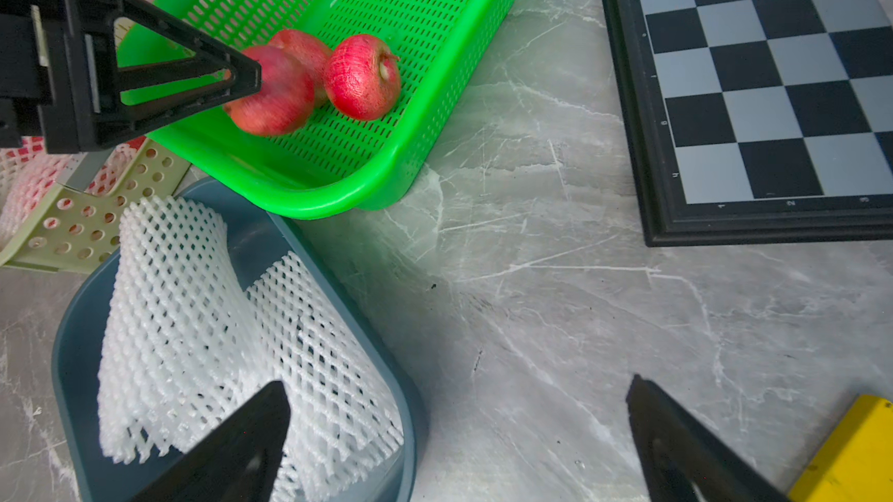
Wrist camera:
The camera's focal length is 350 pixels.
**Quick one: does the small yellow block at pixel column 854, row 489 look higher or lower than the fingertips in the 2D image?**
Lower.

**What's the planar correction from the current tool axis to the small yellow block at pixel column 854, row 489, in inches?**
7.6 inches to the right and 4.2 inches down.

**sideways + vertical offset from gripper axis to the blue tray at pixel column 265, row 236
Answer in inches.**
6.7 inches to the left and 2.8 inches down.

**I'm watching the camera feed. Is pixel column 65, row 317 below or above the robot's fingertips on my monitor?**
Above.

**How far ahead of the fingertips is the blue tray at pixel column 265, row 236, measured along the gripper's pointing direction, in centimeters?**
Approx. 19.2 centimeters.

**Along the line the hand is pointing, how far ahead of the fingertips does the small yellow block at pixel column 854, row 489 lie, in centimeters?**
Approx. 3.3 centimeters.

